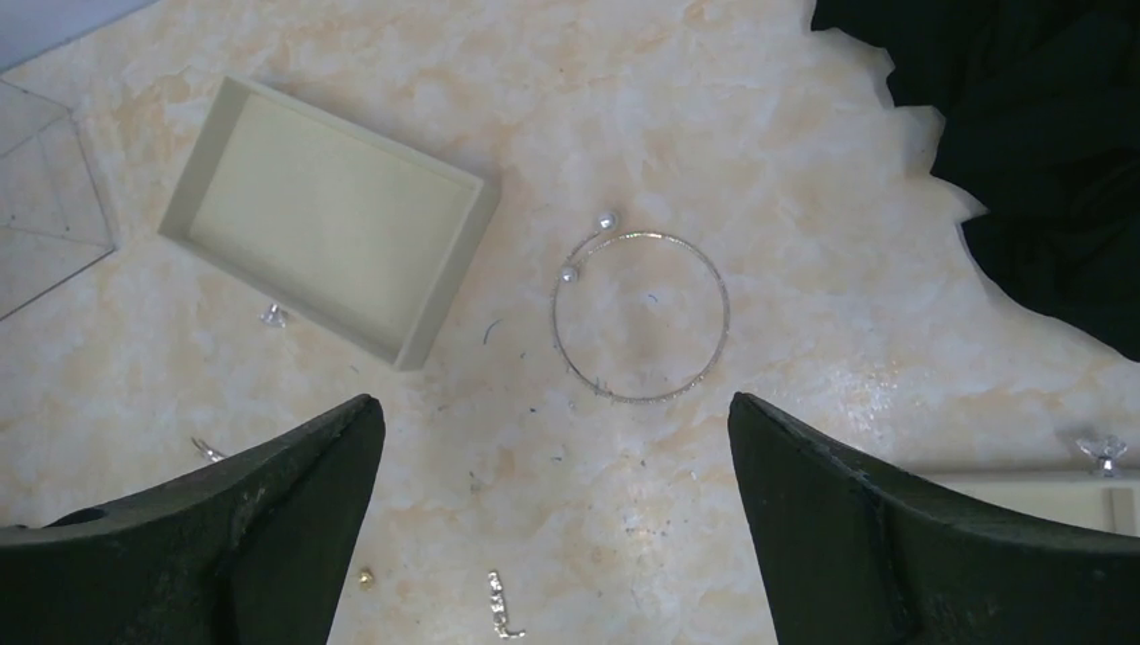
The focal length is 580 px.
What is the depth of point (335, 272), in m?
0.412
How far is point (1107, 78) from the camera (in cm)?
25.3
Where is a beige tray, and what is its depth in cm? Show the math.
Location: (321, 211)
Endpoints: (284, 306), (365, 131)
Size in the image = √((365 - 284)² + (306 - 131)²) = 193 px
Actual size ≈ 13.7 cm
Depth = focal length × actual size / size in the image = 580 × 13.7 / 193 = 41.2 cm
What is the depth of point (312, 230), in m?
0.420
